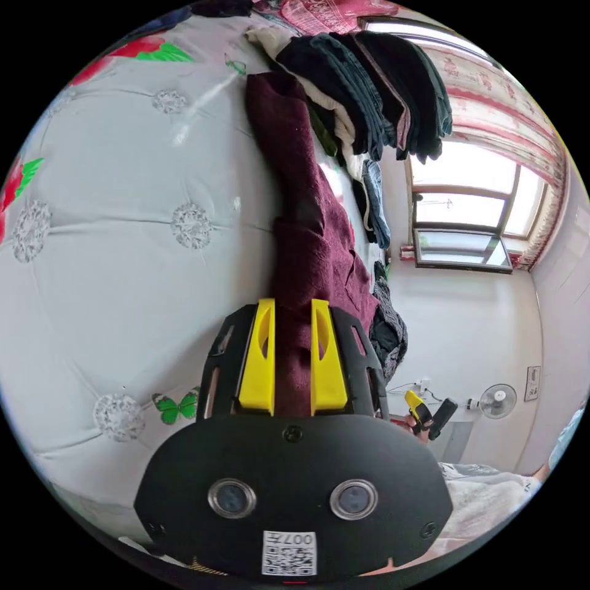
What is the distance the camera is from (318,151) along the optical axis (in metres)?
0.298

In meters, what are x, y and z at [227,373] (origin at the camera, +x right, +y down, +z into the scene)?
(-0.031, 0.033, 0.070)

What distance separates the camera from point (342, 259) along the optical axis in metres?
0.362

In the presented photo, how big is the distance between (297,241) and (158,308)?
0.451 feet

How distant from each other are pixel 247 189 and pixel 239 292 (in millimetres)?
104

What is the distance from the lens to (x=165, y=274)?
0.308ft

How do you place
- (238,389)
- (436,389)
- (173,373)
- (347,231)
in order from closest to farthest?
(238,389) → (173,373) → (347,231) → (436,389)

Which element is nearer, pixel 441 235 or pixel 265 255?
pixel 265 255

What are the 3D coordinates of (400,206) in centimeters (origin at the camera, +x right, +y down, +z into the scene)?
(116.6, -105.0, 157.3)

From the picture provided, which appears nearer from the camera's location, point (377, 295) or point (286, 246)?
point (286, 246)

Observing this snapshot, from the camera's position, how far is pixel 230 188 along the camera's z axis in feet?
0.437

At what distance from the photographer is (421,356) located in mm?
1670

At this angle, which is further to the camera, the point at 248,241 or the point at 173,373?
the point at 248,241

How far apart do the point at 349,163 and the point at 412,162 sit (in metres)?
1.839

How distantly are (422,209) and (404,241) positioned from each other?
1.805ft

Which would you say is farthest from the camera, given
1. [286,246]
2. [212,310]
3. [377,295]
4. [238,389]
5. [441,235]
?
[441,235]

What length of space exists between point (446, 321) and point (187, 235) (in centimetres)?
249.4

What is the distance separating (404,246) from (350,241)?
2.170 metres

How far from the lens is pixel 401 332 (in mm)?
1104

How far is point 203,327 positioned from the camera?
12.0cm

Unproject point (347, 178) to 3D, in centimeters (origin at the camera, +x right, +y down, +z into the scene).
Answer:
(17.6, -41.9, 49.8)

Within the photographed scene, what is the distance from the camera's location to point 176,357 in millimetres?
100

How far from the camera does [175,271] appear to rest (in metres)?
0.101
